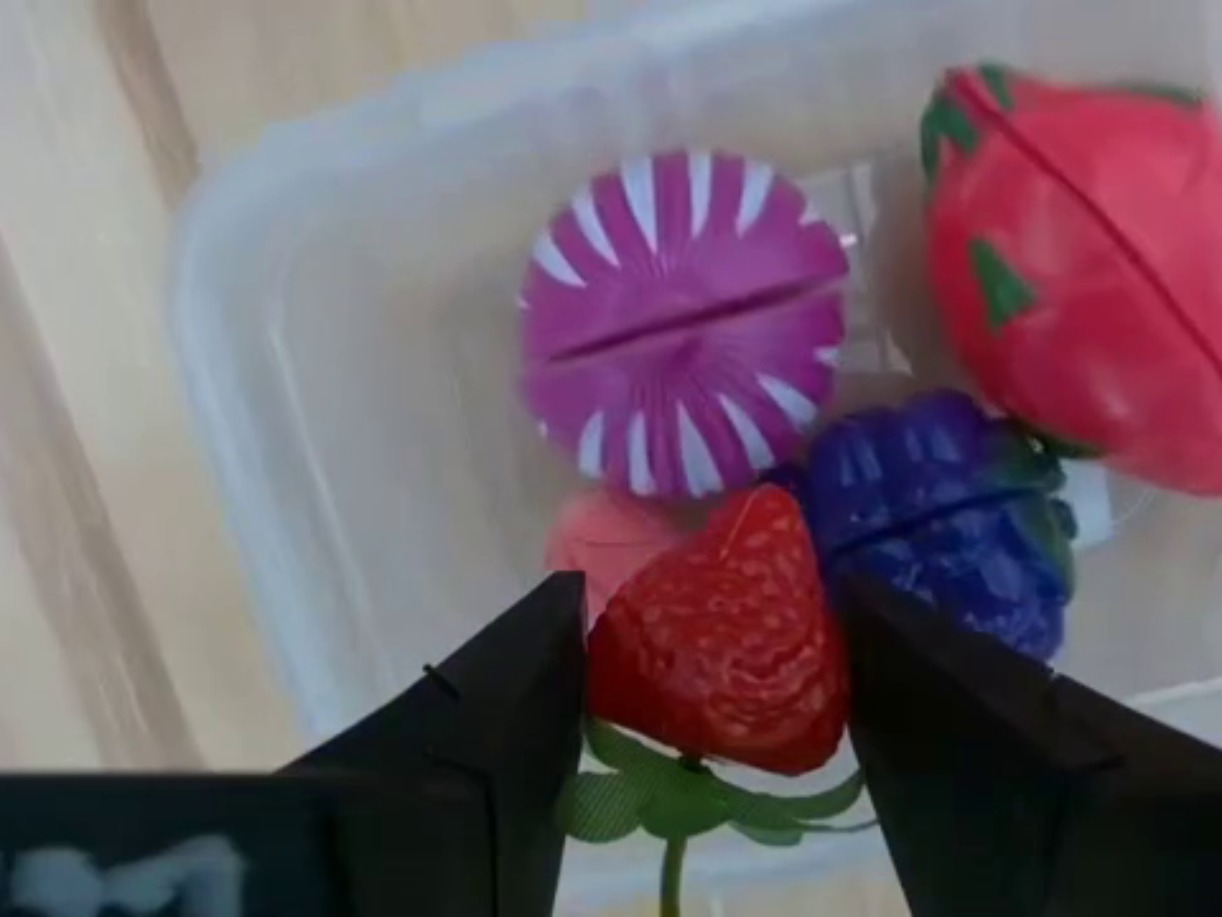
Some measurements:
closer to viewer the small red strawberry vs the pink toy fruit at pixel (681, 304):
The small red strawberry
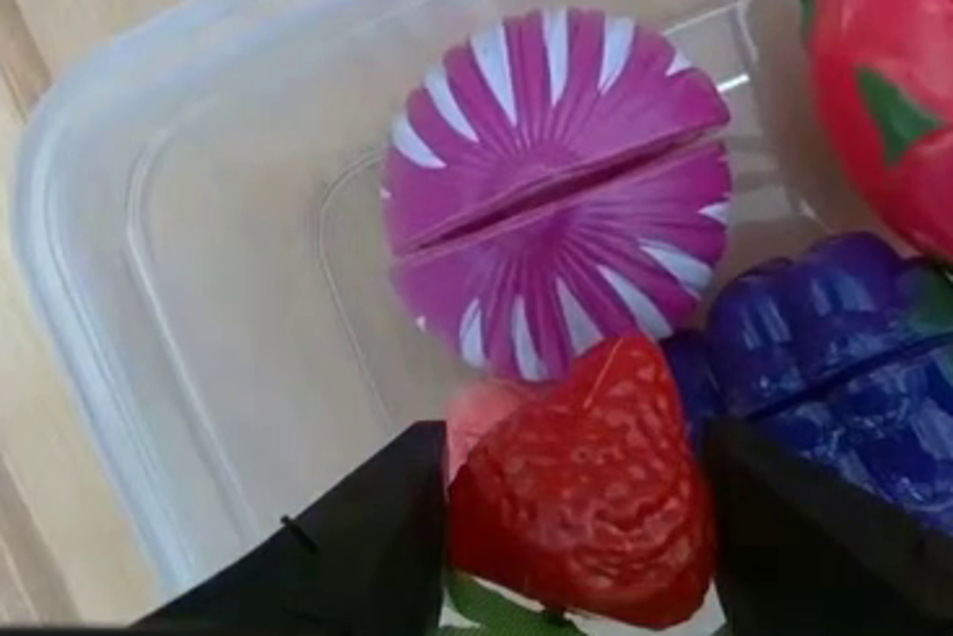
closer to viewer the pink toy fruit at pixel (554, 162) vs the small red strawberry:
The small red strawberry
